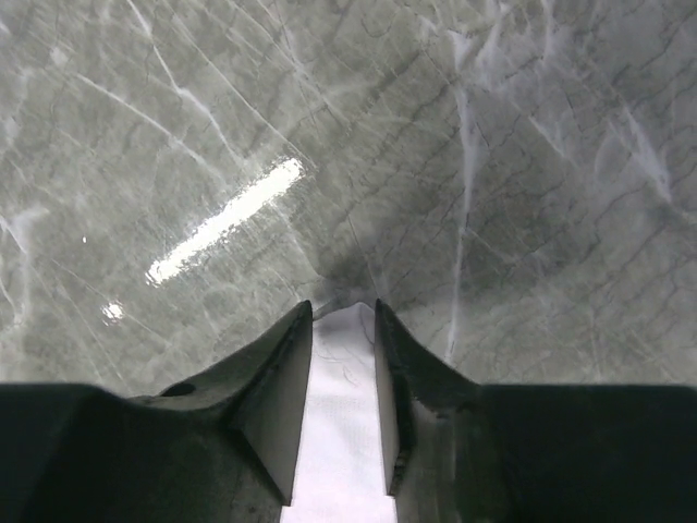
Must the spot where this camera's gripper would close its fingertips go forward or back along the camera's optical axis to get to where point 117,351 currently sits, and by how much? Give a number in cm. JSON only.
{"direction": "forward", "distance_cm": 3.0}

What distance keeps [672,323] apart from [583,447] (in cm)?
14.4

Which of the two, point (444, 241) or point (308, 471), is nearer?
point (444, 241)

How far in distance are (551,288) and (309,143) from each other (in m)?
0.093

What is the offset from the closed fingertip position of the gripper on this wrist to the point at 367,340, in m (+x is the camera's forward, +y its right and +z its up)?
(0.012, 0.009, -0.012)

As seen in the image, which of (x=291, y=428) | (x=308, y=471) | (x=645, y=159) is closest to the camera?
(x=291, y=428)

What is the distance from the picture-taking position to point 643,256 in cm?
13.6

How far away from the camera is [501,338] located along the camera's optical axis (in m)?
0.153

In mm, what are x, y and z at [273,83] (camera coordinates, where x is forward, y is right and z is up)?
(131, -26, 54)

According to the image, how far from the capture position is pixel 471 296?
14.9 centimetres

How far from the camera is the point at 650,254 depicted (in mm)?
135

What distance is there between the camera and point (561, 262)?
0.140m

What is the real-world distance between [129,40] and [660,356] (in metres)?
0.205

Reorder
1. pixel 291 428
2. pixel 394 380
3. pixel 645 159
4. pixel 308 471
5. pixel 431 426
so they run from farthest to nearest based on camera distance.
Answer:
pixel 308 471 > pixel 645 159 > pixel 291 428 > pixel 394 380 > pixel 431 426

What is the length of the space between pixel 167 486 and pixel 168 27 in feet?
0.431

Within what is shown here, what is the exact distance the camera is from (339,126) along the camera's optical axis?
0.437ft

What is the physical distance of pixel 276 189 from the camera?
0.470 ft

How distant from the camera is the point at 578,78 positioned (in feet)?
0.392

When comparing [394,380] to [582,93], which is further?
[582,93]

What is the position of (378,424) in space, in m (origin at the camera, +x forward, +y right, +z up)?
(0.176, 0.009, -0.068)

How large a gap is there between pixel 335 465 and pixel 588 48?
0.180m

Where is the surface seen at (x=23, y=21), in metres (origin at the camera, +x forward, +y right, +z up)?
(0.134, -0.105, 0.075)

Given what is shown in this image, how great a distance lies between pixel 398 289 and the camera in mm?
151

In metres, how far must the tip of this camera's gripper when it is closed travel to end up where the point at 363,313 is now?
0.011

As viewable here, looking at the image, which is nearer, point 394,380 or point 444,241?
point 394,380

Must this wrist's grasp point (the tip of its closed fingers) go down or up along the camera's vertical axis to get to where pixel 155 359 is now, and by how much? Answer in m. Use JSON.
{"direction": "down", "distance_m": 0.023}

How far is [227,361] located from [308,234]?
64 millimetres
